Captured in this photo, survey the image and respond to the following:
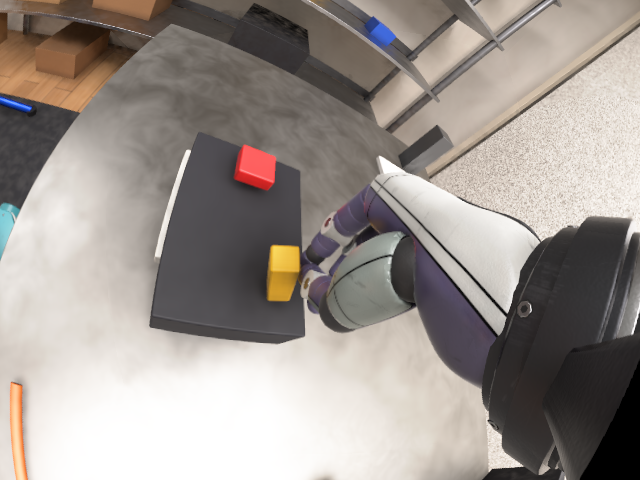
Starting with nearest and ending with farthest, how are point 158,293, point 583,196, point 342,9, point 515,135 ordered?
1. point 158,293
2. point 583,196
3. point 515,135
4. point 342,9

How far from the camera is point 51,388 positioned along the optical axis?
0.119m

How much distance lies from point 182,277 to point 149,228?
0.109 metres

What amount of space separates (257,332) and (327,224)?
96 mm

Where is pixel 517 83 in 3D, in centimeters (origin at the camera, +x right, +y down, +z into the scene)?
(113.4, -89.8, 109.4)

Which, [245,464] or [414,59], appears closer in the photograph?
[245,464]

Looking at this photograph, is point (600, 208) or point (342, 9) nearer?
point (600, 208)

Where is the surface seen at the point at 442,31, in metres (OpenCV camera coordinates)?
(0.748, -1.273, 1.206)

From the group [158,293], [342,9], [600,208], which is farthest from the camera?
[342,9]

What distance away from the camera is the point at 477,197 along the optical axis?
46.01 inches

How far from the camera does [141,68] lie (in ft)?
1.012

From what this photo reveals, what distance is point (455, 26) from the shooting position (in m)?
1.245

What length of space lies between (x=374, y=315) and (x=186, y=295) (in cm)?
13.4

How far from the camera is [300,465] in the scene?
215mm

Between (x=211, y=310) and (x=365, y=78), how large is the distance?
6.346 feet

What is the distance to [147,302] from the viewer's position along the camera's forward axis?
0.210 m

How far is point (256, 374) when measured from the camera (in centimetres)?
24.2

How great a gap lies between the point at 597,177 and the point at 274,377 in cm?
128.6

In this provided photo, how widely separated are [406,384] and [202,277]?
32.9cm

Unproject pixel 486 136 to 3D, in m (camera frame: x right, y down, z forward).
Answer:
(0.933, -0.580, 1.257)

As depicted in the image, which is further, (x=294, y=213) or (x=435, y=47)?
(x=435, y=47)

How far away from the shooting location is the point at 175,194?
0.214 m

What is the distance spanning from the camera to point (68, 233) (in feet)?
0.594
